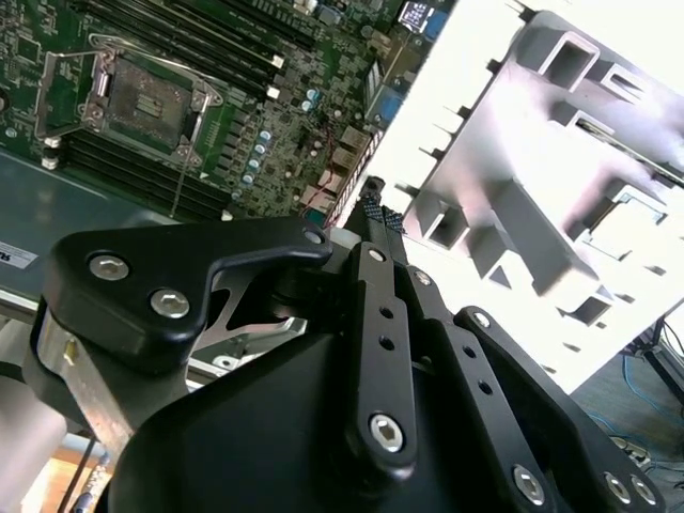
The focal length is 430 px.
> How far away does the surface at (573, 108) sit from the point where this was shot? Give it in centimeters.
31.9
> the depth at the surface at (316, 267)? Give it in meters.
0.111
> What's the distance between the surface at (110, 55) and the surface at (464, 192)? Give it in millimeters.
302
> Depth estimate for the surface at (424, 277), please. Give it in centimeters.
12.6
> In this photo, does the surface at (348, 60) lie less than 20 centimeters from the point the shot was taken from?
no
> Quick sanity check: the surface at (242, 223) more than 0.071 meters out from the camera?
yes
